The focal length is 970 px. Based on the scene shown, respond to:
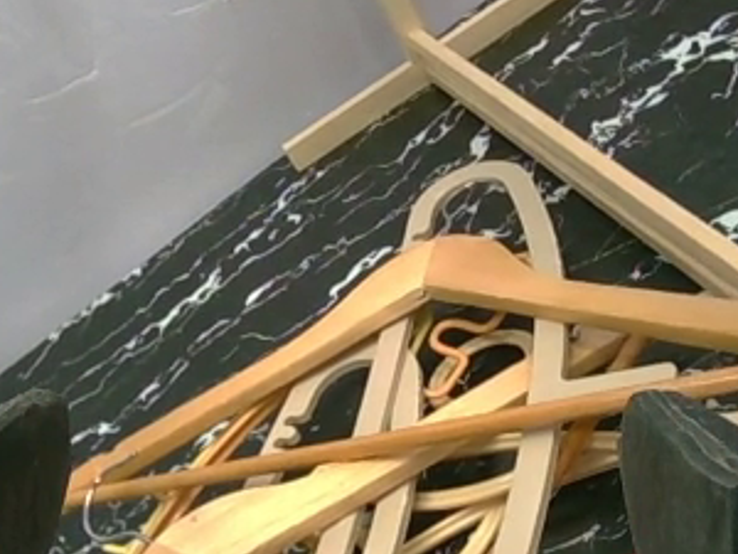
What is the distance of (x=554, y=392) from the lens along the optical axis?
41.8 cm

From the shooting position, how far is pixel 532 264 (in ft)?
1.640

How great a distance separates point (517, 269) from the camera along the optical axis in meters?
0.484

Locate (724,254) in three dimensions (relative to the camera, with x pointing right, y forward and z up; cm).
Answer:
(16.3, 43.8, 1.0)

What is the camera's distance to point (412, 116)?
2.517 feet

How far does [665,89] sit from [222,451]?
1.198 feet

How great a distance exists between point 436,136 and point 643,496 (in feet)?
1.987

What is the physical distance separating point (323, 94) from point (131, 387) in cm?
30.9

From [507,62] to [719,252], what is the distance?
1.169 feet

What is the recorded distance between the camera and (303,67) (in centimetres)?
82.1

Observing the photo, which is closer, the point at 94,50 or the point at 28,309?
the point at 94,50

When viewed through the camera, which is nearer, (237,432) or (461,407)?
(461,407)

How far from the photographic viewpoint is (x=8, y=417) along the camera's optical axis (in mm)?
126

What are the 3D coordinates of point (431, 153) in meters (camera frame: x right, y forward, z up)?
(0.047, 0.714, 0.090)

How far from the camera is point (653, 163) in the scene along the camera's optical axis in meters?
0.585

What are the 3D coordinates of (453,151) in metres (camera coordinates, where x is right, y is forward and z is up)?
(0.062, 0.702, 0.091)

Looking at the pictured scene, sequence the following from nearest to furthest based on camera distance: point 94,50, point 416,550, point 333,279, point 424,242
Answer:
point 416,550, point 424,242, point 333,279, point 94,50

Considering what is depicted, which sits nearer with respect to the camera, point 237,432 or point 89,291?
point 237,432

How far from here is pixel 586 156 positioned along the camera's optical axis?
1.776 ft

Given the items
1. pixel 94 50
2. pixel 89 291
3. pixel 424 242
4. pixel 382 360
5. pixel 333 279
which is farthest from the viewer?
pixel 89 291

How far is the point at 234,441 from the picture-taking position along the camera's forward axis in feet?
1.760

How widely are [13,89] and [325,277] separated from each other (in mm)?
289

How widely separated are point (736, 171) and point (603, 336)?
15.6cm
